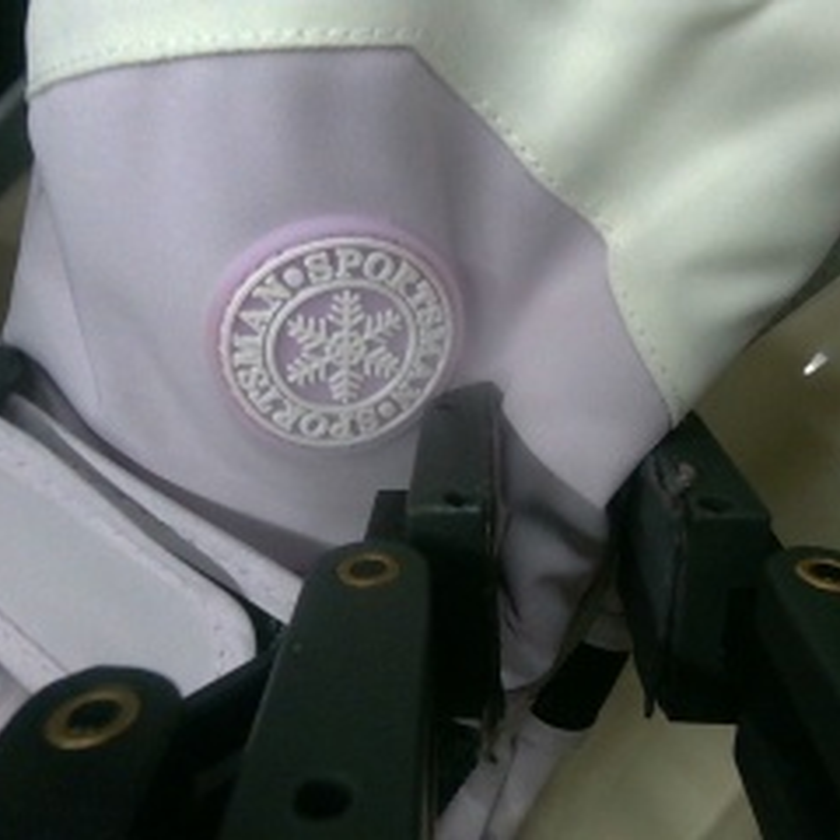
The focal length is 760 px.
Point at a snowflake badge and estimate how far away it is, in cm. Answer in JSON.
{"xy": [337, 344], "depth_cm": 7.9}
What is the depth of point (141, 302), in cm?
7.8
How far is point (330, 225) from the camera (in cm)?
7.4
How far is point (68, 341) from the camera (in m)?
0.084
